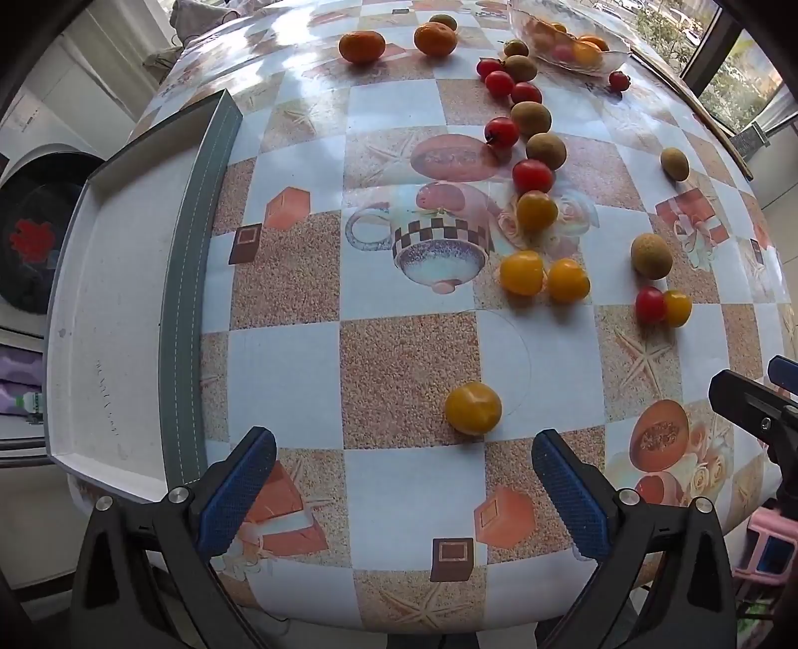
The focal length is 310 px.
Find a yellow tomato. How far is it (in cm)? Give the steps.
Location: (472, 406)
Endpoints: (454, 389), (492, 428)
Apparent size = √((492 − 454)² + (428 − 389)²) = 54 px
True size ≈ 2.3 cm
Depth = focal length × true size / apparent size = 310 × 2.3 / 54 = 13.2 cm
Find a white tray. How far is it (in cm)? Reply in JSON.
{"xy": [150, 415], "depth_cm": 14.4}
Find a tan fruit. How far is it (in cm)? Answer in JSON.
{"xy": [544, 147], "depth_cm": 13.5}
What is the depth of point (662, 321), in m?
0.134
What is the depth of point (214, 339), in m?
0.152
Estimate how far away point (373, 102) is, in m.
0.172
